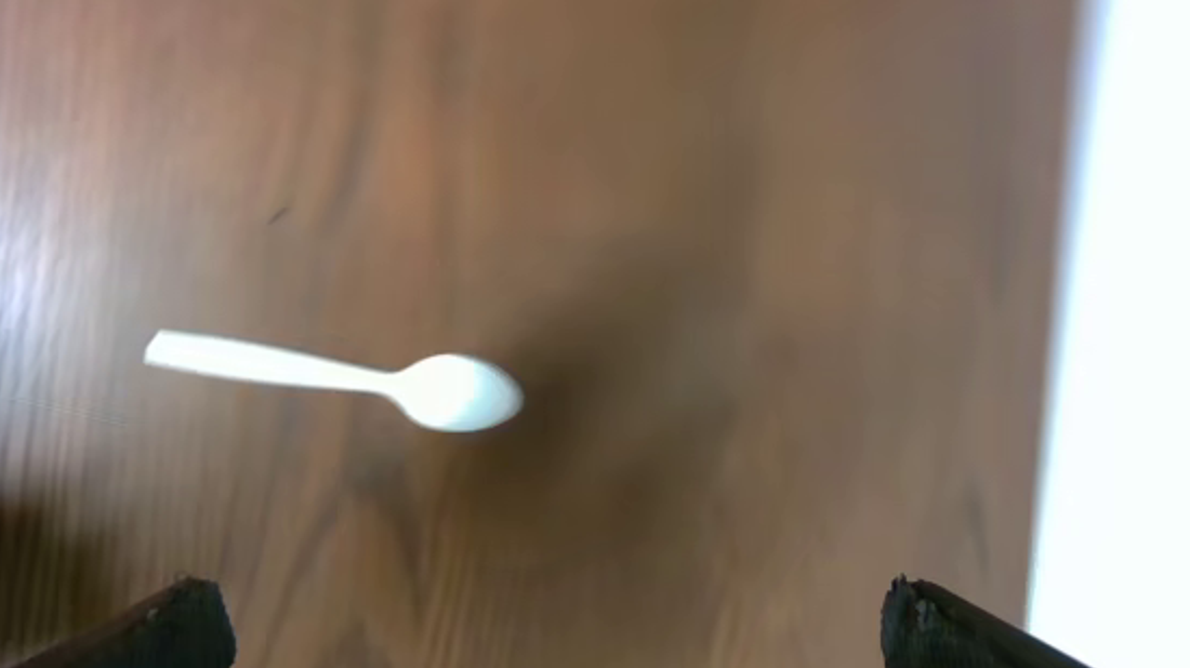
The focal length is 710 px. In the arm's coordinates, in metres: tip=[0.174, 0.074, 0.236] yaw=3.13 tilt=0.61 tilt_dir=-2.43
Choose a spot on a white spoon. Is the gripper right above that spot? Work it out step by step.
White spoon: pixel (453, 392)
Going straight down, the gripper lands at: (290, 412)
Error right in the image ≈ 0.076 m
Error up in the image ≈ 0.007 m
Image right, in the arm's axes = (cos(yaw), sin(yaw)) = (cos(3.13), sin(3.13)) = (-1.000, 0.012)
Image up, in the arm's axes = (-sin(yaw), cos(yaw)) = (-0.012, -1.000)
Move = error right * image right + error up * image up = 0.076 * (-1.000, 0.012) + 0.007 * (-0.012, -1.000) = (-0.076, -0.006) m
New position = tip + move = (0.174, 0.074) + (-0.076, -0.006) = (0.098, 0.068) m
Distance to move = sqrt((-0.076)^2 + (-0.006)^2) = 0.076 m
Lined up (within 0.02 m)? 0.076 >= 0.02, so no
